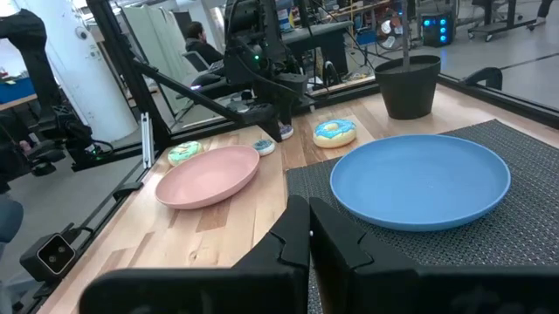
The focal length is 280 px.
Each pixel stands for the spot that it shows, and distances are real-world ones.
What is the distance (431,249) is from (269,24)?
1.538ft

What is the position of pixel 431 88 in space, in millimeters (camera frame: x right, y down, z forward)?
(273, -133, 516)

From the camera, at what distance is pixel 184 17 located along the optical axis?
324.0 centimetres

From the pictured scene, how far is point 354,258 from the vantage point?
6.2 centimetres

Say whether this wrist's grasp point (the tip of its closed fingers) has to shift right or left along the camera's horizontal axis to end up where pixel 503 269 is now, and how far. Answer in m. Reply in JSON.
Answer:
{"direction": "right", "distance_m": 0.018}

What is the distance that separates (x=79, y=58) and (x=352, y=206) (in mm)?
3679

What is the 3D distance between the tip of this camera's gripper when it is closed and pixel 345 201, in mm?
247

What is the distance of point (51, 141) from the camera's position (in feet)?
2.454

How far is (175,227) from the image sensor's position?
0.423 meters

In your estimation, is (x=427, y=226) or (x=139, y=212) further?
(x=139, y=212)

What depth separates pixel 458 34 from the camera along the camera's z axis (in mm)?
4259

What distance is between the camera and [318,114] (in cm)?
69.7

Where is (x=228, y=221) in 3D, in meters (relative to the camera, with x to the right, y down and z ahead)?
(-0.076, 0.086, 0.403)

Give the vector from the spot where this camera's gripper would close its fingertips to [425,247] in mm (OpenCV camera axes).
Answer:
(134, 68, 175)

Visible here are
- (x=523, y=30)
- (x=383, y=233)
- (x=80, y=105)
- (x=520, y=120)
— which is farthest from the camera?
(x=523, y=30)

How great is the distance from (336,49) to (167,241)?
164.1cm

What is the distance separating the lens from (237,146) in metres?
0.572

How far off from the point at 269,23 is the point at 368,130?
0.914 ft

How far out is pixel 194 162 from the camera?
0.574 meters

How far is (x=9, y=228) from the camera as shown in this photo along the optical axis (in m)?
1.259

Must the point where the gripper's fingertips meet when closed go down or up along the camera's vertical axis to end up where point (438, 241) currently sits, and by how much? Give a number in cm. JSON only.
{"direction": "down", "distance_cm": 6.2}

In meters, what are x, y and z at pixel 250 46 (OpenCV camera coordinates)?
(-0.053, -0.190, 0.472)

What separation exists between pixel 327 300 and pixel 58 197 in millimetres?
2974

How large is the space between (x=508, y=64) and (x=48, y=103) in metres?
3.583

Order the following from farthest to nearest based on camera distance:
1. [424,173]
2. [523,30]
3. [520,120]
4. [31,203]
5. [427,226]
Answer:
[523,30]
[31,203]
[520,120]
[424,173]
[427,226]

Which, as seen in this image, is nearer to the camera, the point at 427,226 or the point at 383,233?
the point at 427,226
